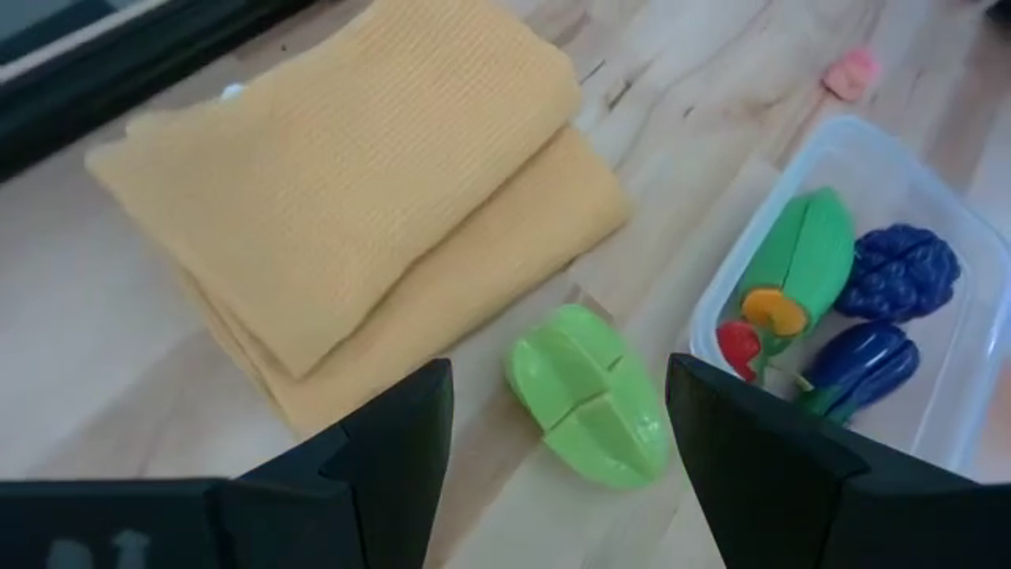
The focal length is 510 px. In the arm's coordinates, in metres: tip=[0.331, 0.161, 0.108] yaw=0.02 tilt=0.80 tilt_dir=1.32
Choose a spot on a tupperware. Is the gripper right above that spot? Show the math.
Tupperware: at (931, 340)
Where the gripper would land: (465, 445)
Error right in the picture ≈ 0.230 m
Error up in the picture ≈ 0.053 m
Picture right, in the arm's axes = (cos(yaw), sin(yaw)) = (cos(0.02), sin(0.02)) = (1.000, 0.020)
Picture up, in the arm's axes = (-sin(yaw), cos(yaw)) = (-0.020, 1.000)
Move = error right · picture right + error up · picture up = 0.230 · (1.000, 0.020) + 0.053 · (-0.020, 1.000) = (0.229, 0.058) m
Goal = tip + move = (0.331, 0.161) + (0.229, 0.058) = (0.560, 0.219) m
Length of the move = √(0.229² + 0.058²) = 0.236 m
Lined up (within 0.02 m)? 0.236 ≥ 0.02, so no
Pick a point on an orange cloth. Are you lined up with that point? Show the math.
Orange cloth: at (356, 188)
Where the gripper would land: (465, 445)
Error right in the picture ≈ -0.052 m
Error up in the picture ≈ 0.091 m
Picture right, in the arm's axes = (cos(yaw), sin(yaw)) = (cos(0.02), sin(0.02)) = (1.000, 0.020)
Picture up, in the arm's axes = (-sin(yaw), cos(yaw)) = (-0.020, 1.000)
Move = error right · picture right + error up · picture up = -0.052 · (1.000, 0.020) + 0.091 · (-0.020, 1.000) = (-0.054, 0.090) m
Goal = tip + move = (0.331, 0.161) + (-0.054, 0.090) = (0.277, 0.251) m
Length of the move = √((-0.054)² + 0.090²) = 0.105 m
Lined up (within 0.02 m)? 0.105 ≥ 0.02, so no
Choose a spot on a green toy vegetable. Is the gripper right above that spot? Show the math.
Green toy vegetable: at (590, 395)
Where the gripper would land: (465, 445)
Error right in the picture ≈ 0.040 m
Error up in the picture ≈ 0.015 m
Picture right, in the arm's axes = (cos(yaw), sin(yaw)) = (cos(0.02), sin(0.02)) = (1.000, 0.020)
Picture up, in the arm's axes = (-sin(yaw), cos(yaw)) = (-0.020, 1.000)
Move = error right · picture right + error up · picture up = 0.040 · (1.000, 0.020) + 0.015 · (-0.020, 1.000) = (0.040, 0.016) m
Goal = tip + move = (0.331, 0.161) + (0.040, 0.016) = (0.371, 0.177) m
Length of the move = √(0.040² + 0.016²) = 0.043 m
Lined up (within 0.02 m)? 0.043 ≥ 0.02, so no
